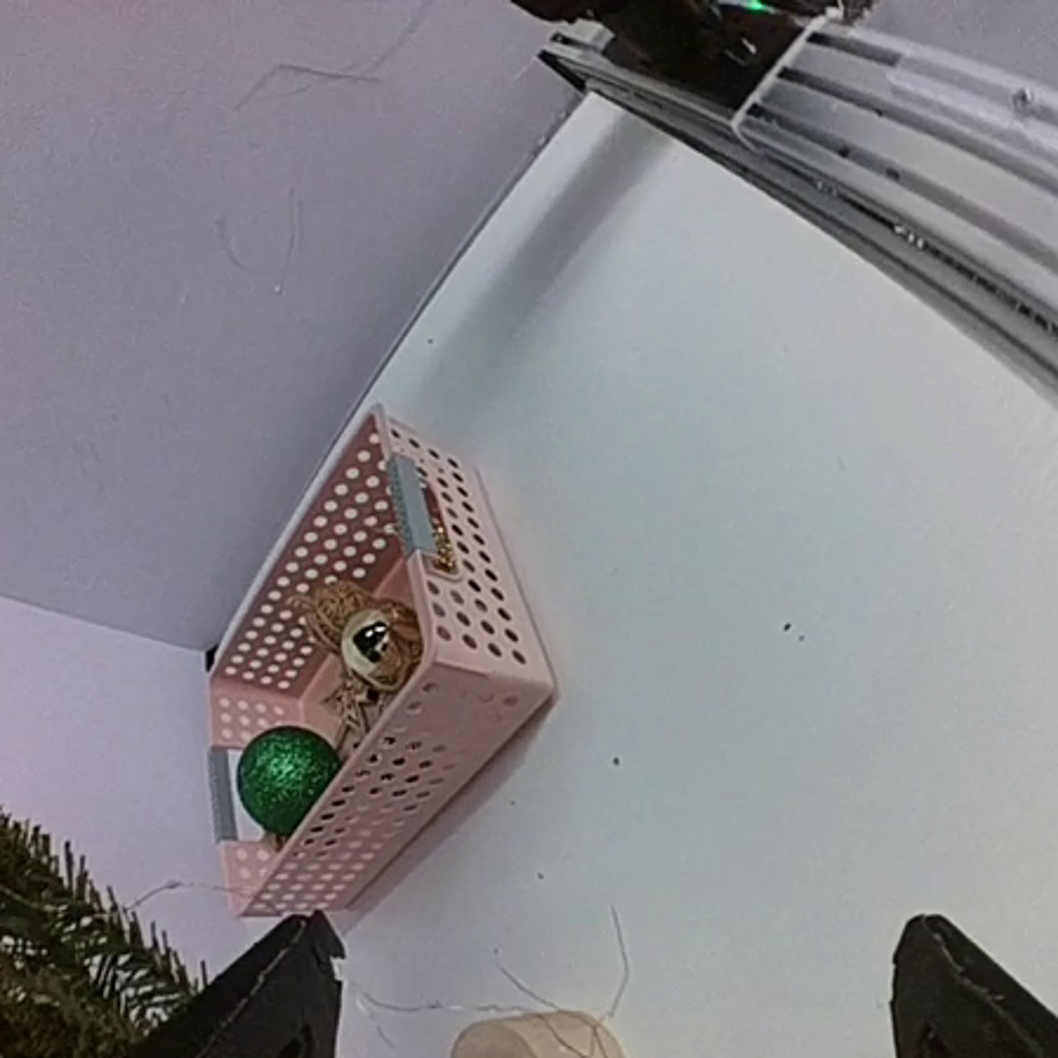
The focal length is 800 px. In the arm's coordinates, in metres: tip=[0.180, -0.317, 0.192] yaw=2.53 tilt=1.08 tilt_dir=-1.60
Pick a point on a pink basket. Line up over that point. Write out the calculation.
Pink basket: at (484, 677)
Spot straight below the gripper: (1053, 875)
Error right in the picture ≈ -0.228 m
Error up in the picture ≈ 0.100 m
Picture right, in the arm's axes = (cos(yaw), sin(yaw)) = (cos(2.53), sin(2.53)) = (-0.819, 0.574)
Picture up, in the arm's axes = (-sin(yaw), cos(yaw)) = (-0.574, -0.819)
Move = error right × picture right + error up × picture up = -0.228 × (-0.819, 0.574) + 0.100 × (-0.574, -0.819) = (0.129, -0.213) m
Target = tip + move = (0.180, -0.317) + (0.129, -0.213) = (0.309, -0.530) m
Length of the move = √(0.129² + (-0.213)²) = 0.249 m
Already lined up (within 0.02 m)? 0.249 ≥ 0.02, so no
